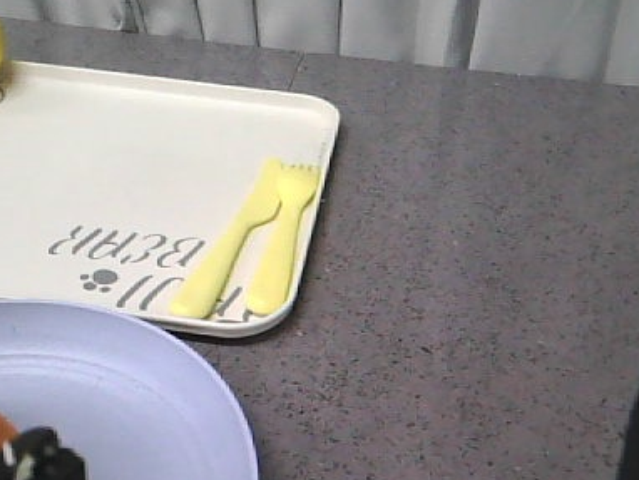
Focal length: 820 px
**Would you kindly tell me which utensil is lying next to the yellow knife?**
The yellow fork

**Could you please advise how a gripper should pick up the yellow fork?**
Gently, by its handle

**How much depth separates the spot at pixel (208, 410) from the spot at pixel (490, 179)? (Unit: centimeters) Write numbers in words.**
Twenty-one centimetres.

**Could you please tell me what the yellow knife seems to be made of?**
The yellow knife seems to be made of plastic.

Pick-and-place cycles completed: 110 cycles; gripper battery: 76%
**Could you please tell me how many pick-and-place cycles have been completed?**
110 cycles

